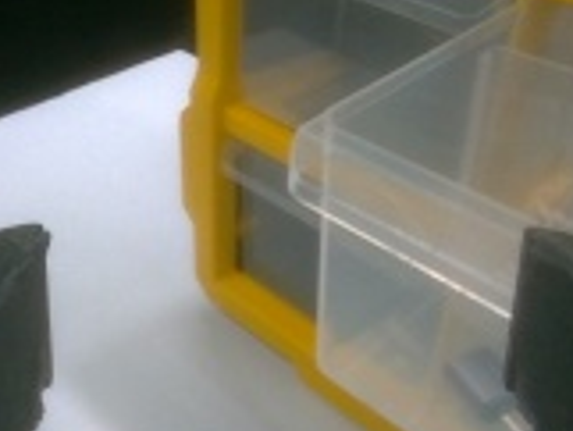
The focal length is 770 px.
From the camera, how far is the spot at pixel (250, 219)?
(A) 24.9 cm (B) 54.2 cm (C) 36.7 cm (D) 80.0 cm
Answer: (C) 36.7 cm
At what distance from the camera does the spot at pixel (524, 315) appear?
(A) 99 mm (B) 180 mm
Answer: (A) 99 mm
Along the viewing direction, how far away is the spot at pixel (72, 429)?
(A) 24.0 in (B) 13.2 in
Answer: (B) 13.2 in
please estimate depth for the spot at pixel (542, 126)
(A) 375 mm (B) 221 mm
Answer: (B) 221 mm
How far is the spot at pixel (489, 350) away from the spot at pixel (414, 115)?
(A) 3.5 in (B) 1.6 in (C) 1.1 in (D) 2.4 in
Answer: (D) 2.4 in
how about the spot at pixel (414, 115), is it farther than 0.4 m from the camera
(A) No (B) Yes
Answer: (A) No
